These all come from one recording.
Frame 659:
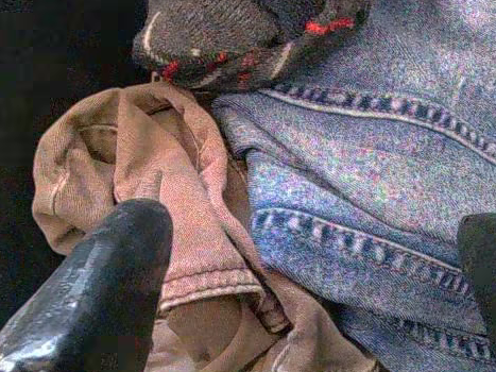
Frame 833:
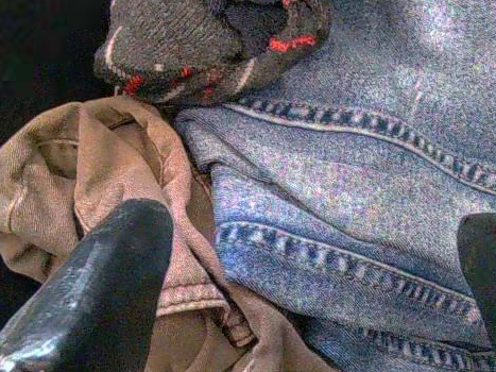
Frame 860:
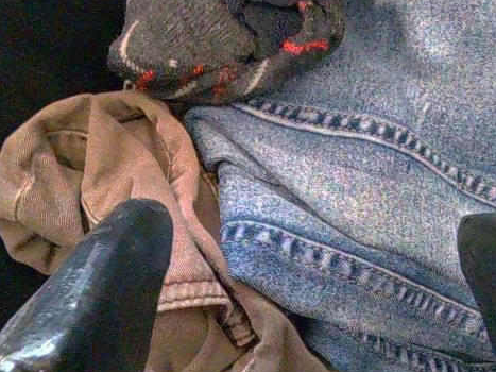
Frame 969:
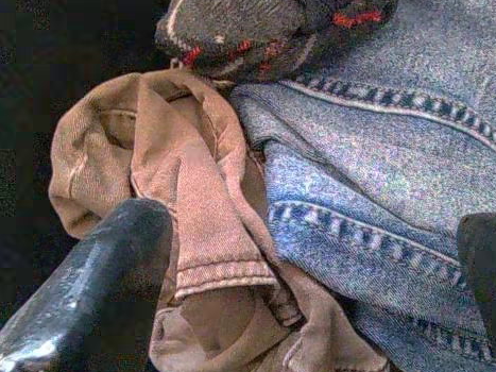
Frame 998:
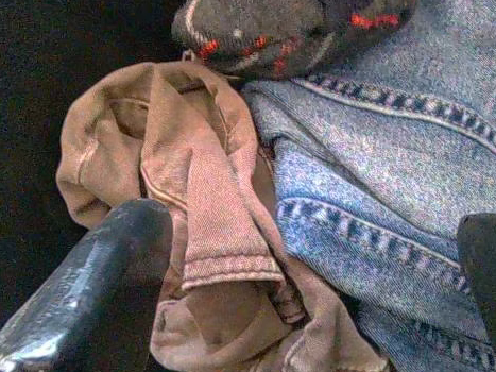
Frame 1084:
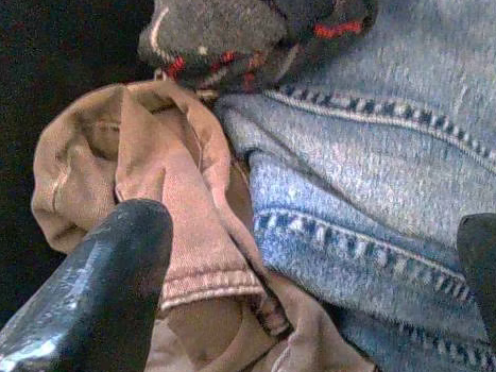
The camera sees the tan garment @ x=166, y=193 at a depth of 0.151 meters.
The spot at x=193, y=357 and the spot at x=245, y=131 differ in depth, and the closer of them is the spot at x=193, y=357.
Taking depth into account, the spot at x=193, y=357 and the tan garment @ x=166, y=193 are 0.056 meters apart.
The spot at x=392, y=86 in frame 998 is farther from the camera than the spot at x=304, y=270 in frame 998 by 0.027 meters.
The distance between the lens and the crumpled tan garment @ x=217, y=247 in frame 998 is 0.136 meters.
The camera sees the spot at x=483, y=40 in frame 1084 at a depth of 0.160 meters.
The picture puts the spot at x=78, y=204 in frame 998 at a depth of 0.155 meters.
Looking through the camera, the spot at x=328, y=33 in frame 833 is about 0.168 meters away.
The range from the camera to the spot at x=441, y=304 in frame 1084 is 0.147 meters.
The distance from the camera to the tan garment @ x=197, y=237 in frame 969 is 0.139 meters.
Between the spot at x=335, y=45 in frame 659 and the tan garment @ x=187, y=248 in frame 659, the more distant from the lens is the spot at x=335, y=45 in frame 659.
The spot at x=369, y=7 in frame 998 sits 0.150 meters from the camera.
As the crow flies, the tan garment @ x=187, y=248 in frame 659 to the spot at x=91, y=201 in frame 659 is 0.042 meters.
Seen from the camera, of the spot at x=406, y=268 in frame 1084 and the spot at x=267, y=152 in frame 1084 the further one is the spot at x=267, y=152 in frame 1084.
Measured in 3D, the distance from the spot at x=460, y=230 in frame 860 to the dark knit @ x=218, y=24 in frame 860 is 0.103 meters.
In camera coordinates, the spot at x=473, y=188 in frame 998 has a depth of 0.149 meters.
